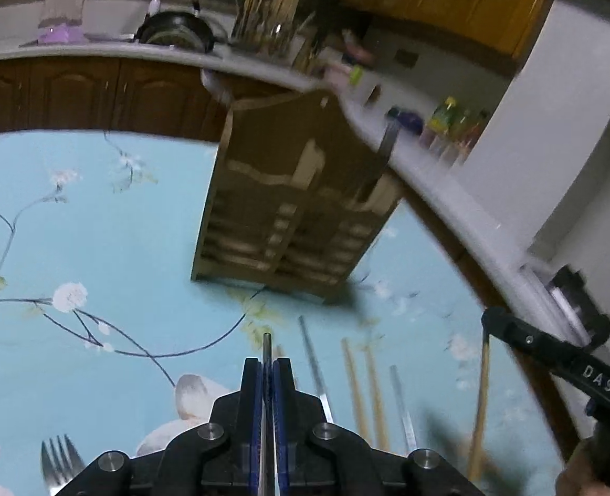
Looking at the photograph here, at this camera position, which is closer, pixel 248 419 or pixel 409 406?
pixel 248 419

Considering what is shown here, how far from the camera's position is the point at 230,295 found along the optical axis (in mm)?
312

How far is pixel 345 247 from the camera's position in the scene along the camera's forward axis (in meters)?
0.304

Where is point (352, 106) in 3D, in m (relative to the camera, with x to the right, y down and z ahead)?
(0.215, -0.602, 1.328)

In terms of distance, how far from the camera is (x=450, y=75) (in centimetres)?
131.5

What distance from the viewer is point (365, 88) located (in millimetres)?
1490

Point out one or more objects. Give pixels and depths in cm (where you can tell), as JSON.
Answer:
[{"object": "fork", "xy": [55, 457], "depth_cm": 13.7}, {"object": "wooden utensil holder", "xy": [294, 210], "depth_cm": 27.2}, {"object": "wok", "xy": [179, 34], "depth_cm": 104.9}, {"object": "blue floral tablecloth", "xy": [53, 242], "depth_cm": 26.7}, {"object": "metal chopstick", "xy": [266, 347]}]

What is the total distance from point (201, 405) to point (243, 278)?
133 mm

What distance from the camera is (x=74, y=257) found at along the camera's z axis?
0.266m

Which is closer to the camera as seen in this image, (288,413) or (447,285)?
(288,413)

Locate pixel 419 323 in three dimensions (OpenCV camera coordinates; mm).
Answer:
(145, 90, 392)

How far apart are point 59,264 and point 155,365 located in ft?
0.473

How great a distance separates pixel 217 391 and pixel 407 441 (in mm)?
175

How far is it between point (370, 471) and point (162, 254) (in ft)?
1.005

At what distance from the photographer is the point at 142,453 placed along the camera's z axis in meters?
0.169

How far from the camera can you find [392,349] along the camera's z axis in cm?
33.9

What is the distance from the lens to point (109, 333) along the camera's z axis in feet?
0.747
